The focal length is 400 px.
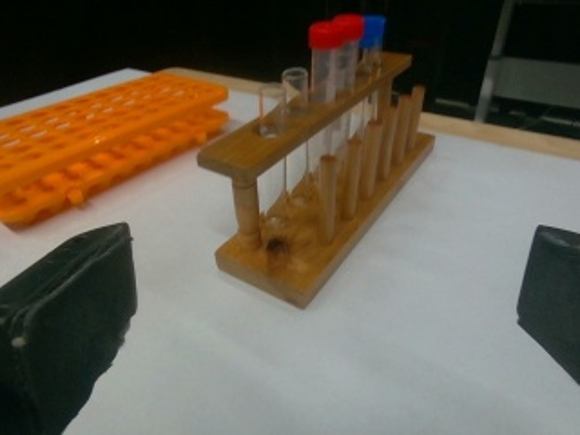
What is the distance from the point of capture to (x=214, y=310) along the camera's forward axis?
0.23 m

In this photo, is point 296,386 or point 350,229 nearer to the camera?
point 296,386

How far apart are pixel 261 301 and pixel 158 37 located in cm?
151.6

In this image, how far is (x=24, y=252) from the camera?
281 mm

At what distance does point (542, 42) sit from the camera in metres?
1.60

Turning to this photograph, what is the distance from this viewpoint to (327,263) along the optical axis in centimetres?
23.7

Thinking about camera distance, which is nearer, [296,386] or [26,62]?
[296,386]

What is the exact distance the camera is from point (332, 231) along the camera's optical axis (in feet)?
0.80

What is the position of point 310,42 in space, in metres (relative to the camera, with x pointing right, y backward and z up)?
(0.013, -0.239, 0.106)

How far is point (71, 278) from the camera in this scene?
0.07 meters

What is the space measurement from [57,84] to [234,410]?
124.8 centimetres

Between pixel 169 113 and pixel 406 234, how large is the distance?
0.24 meters

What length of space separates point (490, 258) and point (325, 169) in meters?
0.13

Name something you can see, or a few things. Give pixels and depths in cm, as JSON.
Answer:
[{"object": "orange tube rack", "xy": [77, 133], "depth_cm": 33.2}, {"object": "wooden rack", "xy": [323, 182], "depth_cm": 22.5}]

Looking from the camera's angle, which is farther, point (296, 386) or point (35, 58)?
point (35, 58)

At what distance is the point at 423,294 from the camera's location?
234 millimetres

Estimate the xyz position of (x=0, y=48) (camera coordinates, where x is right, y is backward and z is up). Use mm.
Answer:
(-712, -954, 418)

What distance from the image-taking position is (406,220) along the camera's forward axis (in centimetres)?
29.5
